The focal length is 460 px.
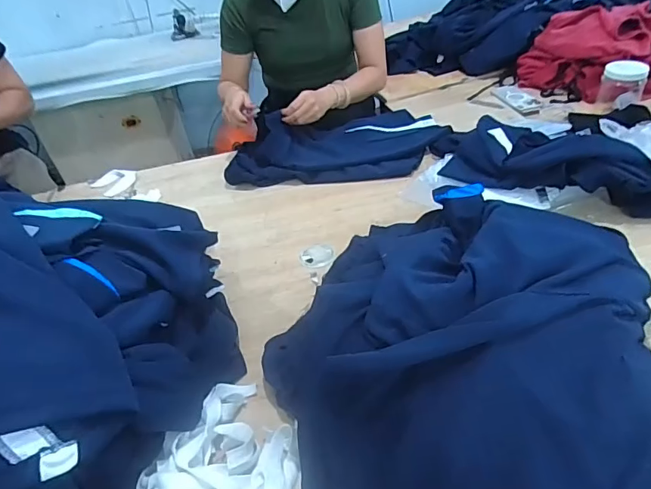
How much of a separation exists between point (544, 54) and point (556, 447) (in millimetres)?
1187

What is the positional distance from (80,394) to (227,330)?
0.25m

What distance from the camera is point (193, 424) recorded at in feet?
1.80

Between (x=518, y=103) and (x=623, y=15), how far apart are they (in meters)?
0.34

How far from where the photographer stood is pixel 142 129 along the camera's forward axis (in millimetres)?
2059

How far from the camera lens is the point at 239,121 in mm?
1044

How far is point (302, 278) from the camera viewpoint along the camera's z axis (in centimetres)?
79.7

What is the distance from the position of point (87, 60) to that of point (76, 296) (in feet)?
7.32

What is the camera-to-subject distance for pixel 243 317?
0.74 metres

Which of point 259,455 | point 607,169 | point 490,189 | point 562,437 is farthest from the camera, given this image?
point 490,189

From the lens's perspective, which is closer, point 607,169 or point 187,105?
point 607,169

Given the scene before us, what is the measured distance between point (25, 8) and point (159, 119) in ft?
2.73

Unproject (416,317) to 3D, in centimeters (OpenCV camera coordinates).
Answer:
(10.0, 8.0, 49.9)

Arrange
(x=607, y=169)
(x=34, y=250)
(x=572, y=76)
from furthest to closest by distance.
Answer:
(x=572, y=76)
(x=607, y=169)
(x=34, y=250)

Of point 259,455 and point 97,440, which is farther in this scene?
point 259,455

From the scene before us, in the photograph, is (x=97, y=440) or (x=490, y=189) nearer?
(x=97, y=440)

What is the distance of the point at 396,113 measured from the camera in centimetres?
118.6

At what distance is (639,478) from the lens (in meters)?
0.43

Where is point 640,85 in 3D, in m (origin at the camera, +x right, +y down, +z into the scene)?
(0.726, -0.366, 1.057)

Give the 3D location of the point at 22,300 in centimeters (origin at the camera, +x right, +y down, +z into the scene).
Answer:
(-30.4, 5.6, 45.9)

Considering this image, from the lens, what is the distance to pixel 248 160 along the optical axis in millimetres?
1040

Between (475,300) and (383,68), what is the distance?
0.85m

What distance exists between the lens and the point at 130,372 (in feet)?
1.57
